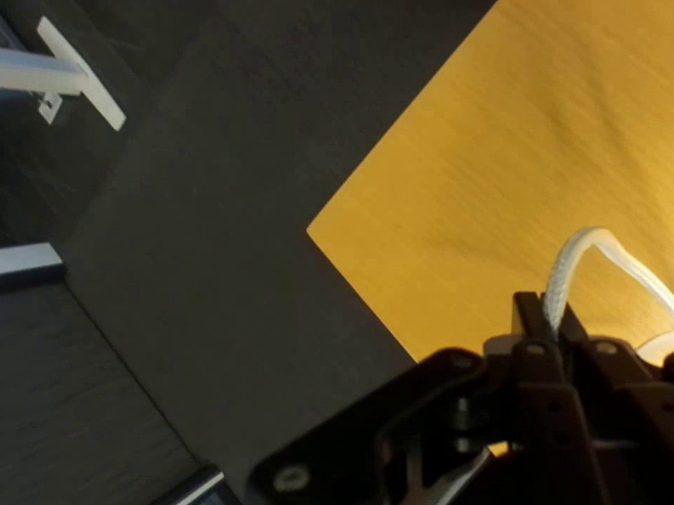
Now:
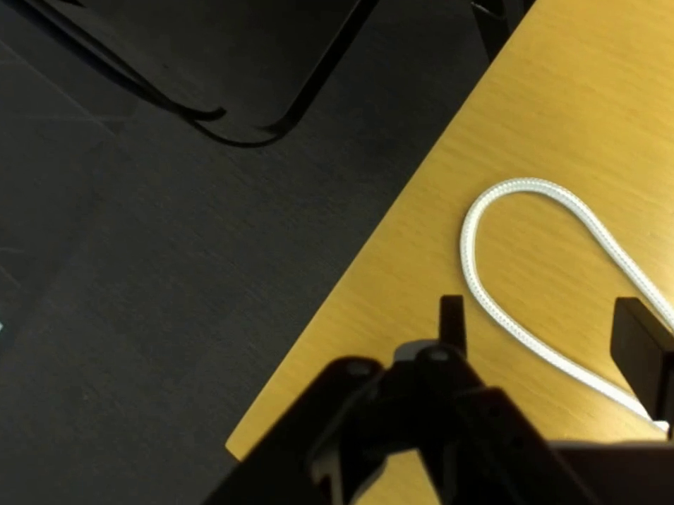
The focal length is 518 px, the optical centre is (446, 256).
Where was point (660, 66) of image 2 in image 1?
out of view
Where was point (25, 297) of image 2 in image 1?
[142, 93]
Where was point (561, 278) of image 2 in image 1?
[573, 137]
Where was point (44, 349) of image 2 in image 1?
[159, 143]
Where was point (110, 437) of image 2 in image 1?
[212, 226]
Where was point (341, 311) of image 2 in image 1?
[397, 139]
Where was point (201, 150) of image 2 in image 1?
out of view
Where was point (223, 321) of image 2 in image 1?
[308, 141]
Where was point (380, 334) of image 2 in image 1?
[425, 162]
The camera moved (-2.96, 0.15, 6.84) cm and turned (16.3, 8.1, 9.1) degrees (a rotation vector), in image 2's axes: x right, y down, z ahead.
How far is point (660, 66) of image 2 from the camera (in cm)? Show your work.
Same point in image 1: out of view, so can't triangulate
Depth ≈ 23.8 cm
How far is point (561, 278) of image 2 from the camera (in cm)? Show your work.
Same point in image 1: (573, 137)
Lens distortion: small
With the camera's turn undone = (573, 137) rotated by (-16.3, -8.1, -9.1) degrees = (487, 275)
Parallax in x = 487 − 561 = -74 px
Pixels from centre = 487 − 446 = 41 px
Depth = (focal length × move right − pixels from centre × move ahead) / parallax = (518 × (-2.96) − 41 × 6.84) / (-74) = (-1533.28 − 280.44) / (-74) = -1813.72 / (-74) = 24.5 cm
